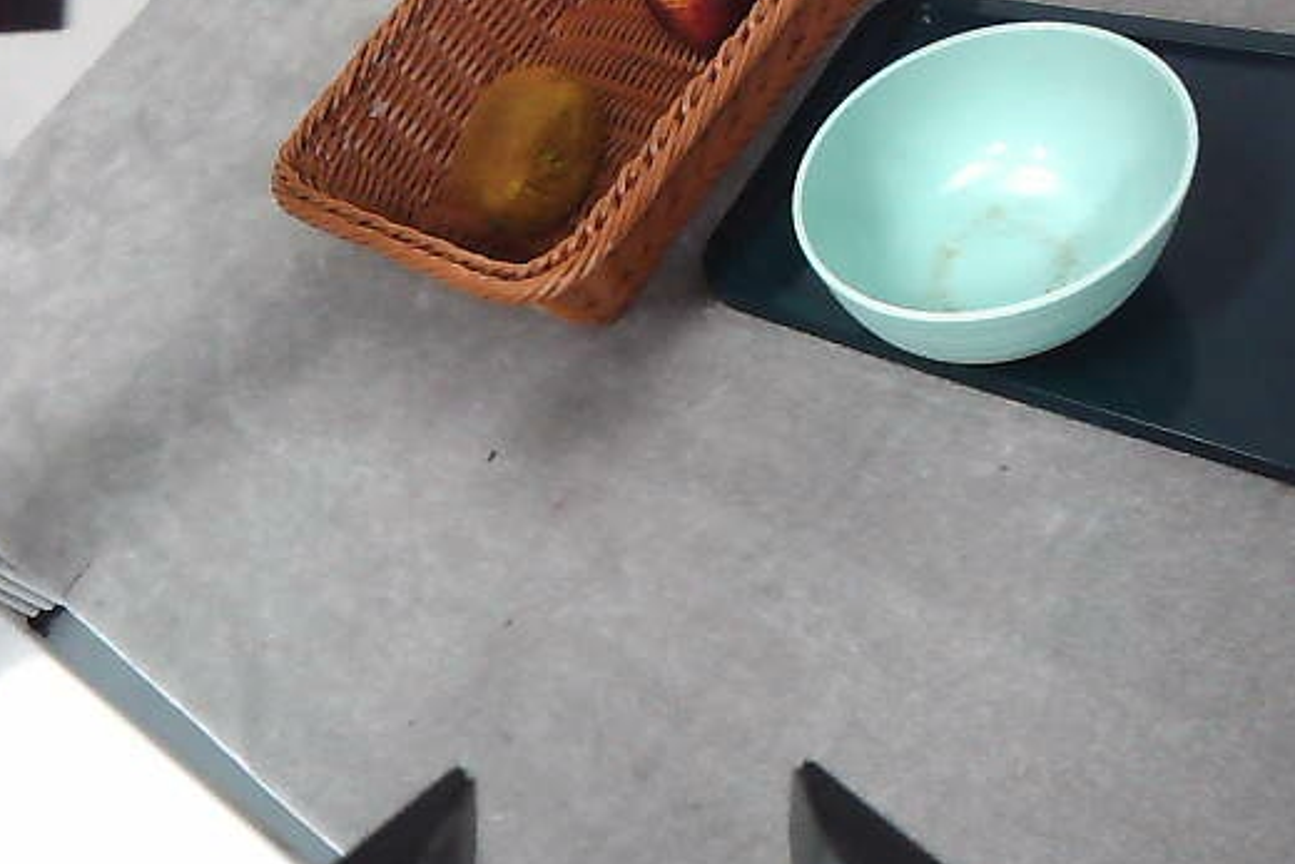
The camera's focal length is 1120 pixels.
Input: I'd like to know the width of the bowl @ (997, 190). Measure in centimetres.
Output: 11.8 centimetres wide.
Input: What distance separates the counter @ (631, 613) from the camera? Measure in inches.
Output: I'd say 15.4 inches.
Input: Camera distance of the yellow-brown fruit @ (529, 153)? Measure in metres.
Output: Roughly 0.448 metres from the viewpoint.
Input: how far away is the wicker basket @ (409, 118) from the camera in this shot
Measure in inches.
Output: That's 20.6 inches.
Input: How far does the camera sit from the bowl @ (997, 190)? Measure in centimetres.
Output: Estimated at 40.2 centimetres.
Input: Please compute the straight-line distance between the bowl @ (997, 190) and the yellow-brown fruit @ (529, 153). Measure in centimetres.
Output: Somewhere around 18.0 centimetres.
